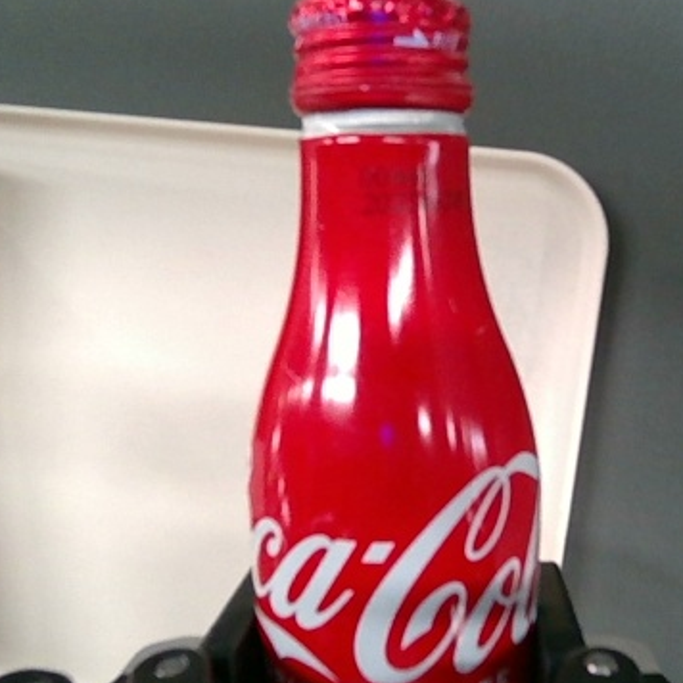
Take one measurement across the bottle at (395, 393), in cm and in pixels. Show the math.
True size ≈ 3.9 cm
Edge pixels: (263, 393), (522, 393)
Apparent size = 522 - 263 = 259 px
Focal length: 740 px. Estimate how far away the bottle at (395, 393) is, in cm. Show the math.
Distance = focal length · true size / apparent size = 740 · 3.9 / 259 = 11.1 cm
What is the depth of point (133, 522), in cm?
31.6
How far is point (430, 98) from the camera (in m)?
0.104
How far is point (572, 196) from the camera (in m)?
0.284
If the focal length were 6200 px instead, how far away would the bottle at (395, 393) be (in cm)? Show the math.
Distance = focal length · true size / apparent size = 6200 · 3.9 / 259 = 93.4 cm
